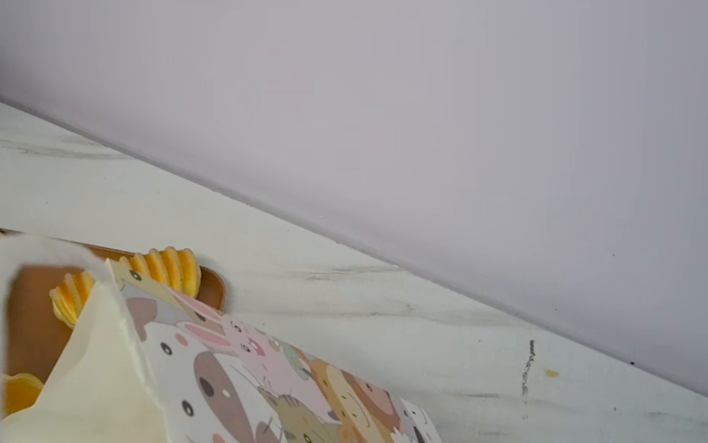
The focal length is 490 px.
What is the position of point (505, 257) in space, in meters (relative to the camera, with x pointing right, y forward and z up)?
(0.147, 0.577, -0.038)

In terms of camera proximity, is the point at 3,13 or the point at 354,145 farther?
the point at 3,13

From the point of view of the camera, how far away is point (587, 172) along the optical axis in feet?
1.688

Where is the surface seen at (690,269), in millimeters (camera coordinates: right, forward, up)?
(281, 531, -45)

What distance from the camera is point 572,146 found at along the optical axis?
507 millimetres

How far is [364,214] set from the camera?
1.982 ft

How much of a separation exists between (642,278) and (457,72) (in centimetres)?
25.0

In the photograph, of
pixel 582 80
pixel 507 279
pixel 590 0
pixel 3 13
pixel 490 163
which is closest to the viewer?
pixel 590 0

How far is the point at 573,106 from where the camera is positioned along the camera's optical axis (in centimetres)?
49.1

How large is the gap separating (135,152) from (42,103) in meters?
0.185

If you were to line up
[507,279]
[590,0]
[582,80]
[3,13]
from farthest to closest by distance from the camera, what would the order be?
1. [3,13]
2. [507,279]
3. [582,80]
4. [590,0]

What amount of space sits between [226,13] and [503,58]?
0.910 ft

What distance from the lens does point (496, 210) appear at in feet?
1.824

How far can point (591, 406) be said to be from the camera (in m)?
0.511

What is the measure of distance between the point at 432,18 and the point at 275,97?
17.7cm

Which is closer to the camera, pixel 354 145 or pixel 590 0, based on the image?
pixel 590 0

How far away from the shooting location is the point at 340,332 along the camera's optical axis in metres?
0.498

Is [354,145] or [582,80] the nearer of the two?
[582,80]

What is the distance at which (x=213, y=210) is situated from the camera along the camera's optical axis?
1.944 ft

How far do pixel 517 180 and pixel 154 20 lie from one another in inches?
17.00

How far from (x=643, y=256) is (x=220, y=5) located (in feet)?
1.545

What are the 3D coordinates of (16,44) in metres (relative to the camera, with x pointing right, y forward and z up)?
(-0.504, 0.650, 0.255)

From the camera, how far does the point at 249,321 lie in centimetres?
47.7
